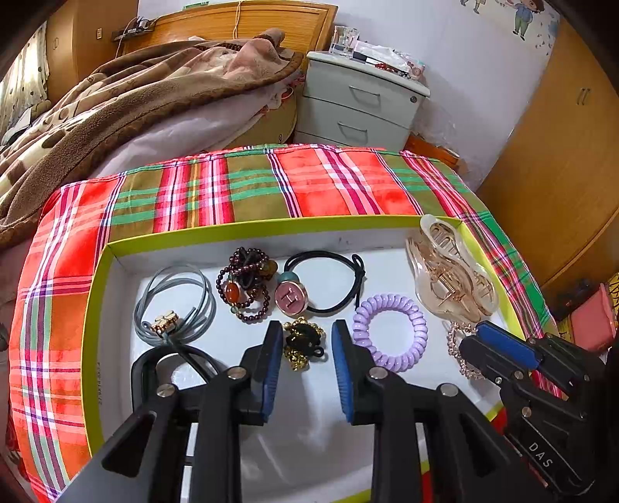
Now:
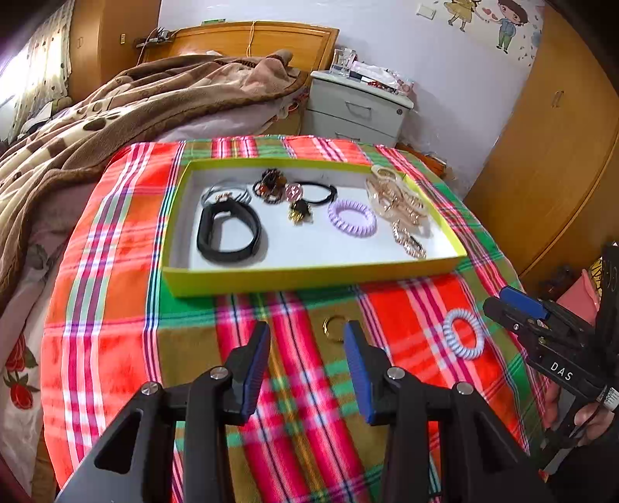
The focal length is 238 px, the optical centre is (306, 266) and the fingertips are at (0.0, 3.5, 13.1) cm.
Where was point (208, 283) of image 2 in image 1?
out of view
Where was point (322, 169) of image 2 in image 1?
[339, 229]
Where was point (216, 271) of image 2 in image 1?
out of view
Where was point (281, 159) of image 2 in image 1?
[268, 219]
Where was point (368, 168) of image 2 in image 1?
[414, 220]
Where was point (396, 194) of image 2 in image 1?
[462, 281]
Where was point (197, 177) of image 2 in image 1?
[127, 262]
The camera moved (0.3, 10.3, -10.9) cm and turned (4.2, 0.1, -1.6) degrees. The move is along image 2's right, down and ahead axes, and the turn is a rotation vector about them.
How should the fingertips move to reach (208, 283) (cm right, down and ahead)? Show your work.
In image 1: out of view, so can't triangulate
Estimated depth ~ 15.1 cm
Right of the camera ~ -6.6 cm
Down from the camera ~ 1.2 cm
Offset = (right, down, depth) - fingertips = (-6.6, 1.2, 15.1) - (0.0, 3.5, 13.1) = (-6.6, -2.3, 2.0) cm
Would the fingertips close on that exact spot? no
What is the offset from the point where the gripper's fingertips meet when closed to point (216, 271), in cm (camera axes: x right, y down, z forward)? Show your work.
In image 1: out of view, so can't triangulate
Estimated depth ~ 14.2 cm
Right of the camera ~ -5.6 cm
Down from the camera ~ 0.4 cm
Offset = (right, down, depth) - fingertips = (-5.6, 0.4, 14.2) - (0.0, 3.5, 13.1) = (-5.6, -3.1, 1.1) cm
Would the fingertips close on that exact spot? no
